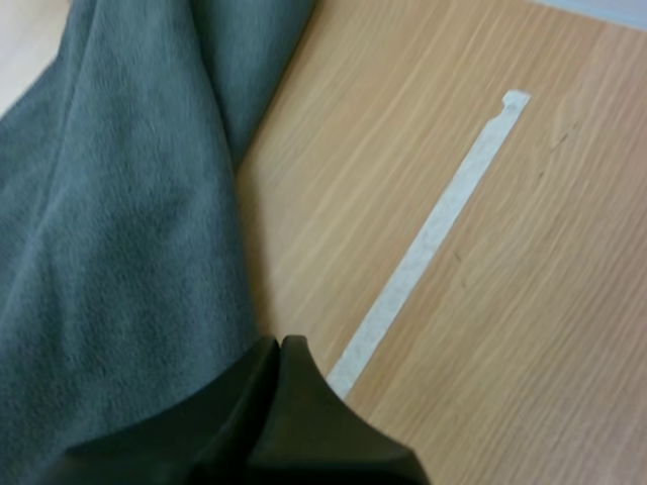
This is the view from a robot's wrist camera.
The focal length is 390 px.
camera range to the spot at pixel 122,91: 23.5 centimetres
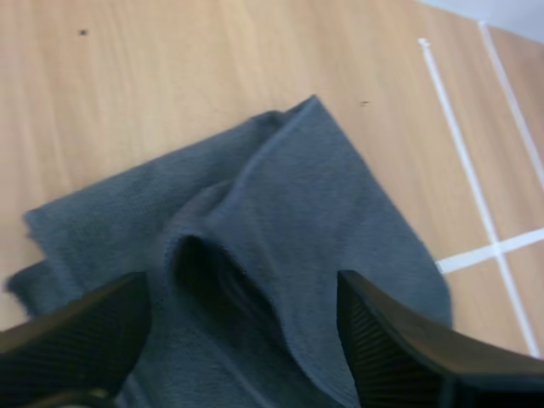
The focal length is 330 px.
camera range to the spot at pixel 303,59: 25.4 centimetres
